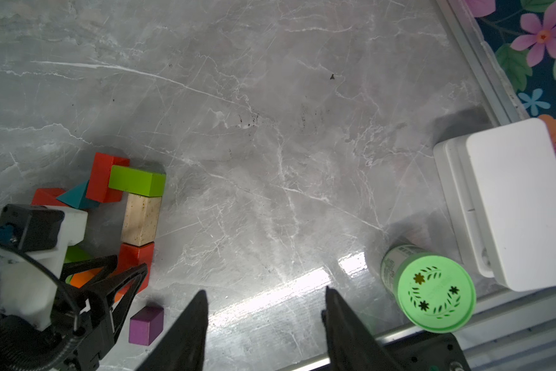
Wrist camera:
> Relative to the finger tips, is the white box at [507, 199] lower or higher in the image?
Higher
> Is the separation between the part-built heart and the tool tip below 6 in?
No
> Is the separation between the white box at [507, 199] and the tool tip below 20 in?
Yes
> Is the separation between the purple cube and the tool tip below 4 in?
No
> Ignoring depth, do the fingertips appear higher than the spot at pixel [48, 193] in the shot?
No
